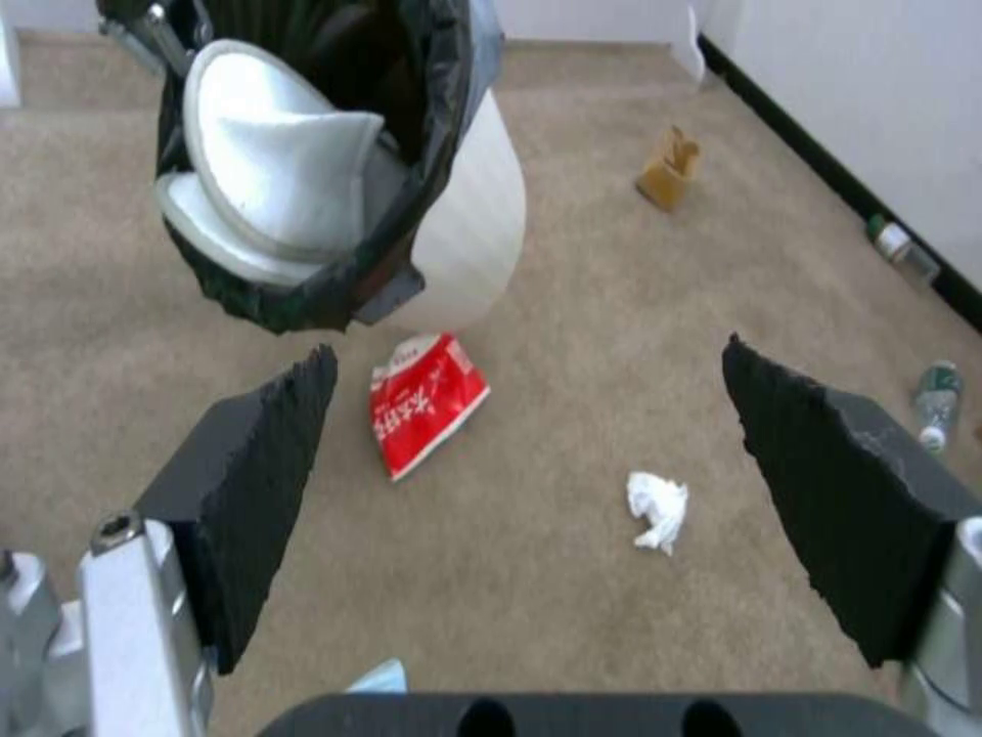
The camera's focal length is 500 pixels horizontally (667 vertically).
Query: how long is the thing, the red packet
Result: I'd say 14.6 centimetres.
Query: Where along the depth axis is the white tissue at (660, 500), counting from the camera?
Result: Depth: 63.4 centimetres.
